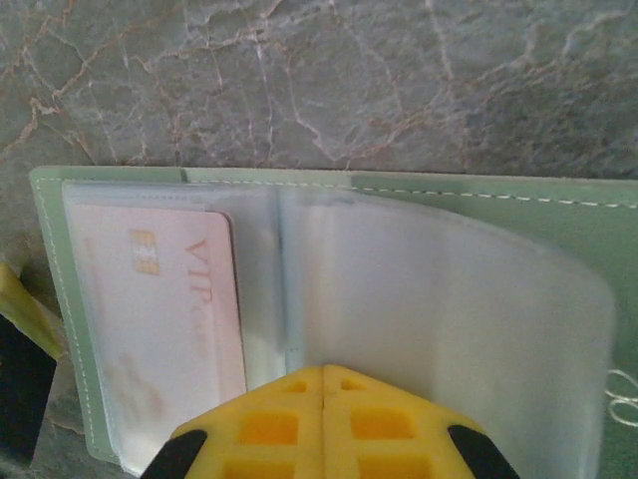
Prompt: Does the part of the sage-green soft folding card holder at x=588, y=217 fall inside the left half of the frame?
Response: no

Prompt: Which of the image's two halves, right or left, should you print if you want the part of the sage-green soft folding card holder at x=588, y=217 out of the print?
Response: left

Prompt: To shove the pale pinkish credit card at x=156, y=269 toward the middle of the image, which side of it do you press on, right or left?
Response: left

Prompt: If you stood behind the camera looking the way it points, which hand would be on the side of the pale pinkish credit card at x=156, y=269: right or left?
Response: left

